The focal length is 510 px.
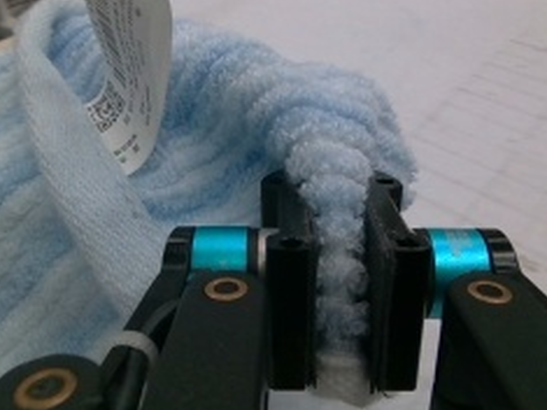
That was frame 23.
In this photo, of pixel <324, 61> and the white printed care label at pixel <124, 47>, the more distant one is pixel <324, 61>.
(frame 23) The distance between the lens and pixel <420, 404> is 16.7cm.
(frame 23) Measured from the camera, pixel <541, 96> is 29.1cm away.
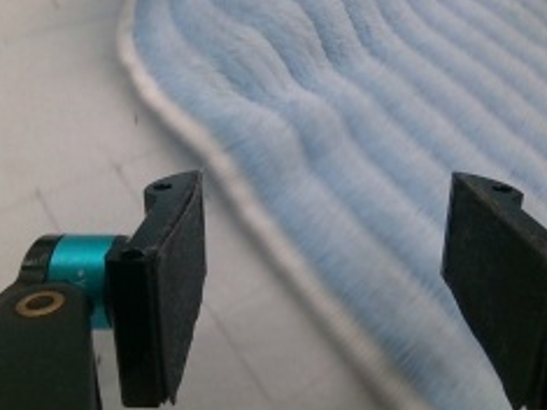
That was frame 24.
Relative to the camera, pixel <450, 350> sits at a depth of 12.2cm.
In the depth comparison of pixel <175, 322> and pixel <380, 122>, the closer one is pixel <175, 322>.
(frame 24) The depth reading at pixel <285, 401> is 10.7cm.
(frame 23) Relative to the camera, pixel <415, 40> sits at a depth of 34.7cm.
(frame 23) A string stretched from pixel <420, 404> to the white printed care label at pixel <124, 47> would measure 15.1cm.
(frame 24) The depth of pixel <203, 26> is 16.2cm.
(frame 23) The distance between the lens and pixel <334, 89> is 14.0cm.
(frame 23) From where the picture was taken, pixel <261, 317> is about 6.5cm away.
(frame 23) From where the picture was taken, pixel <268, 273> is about 8.1cm away.
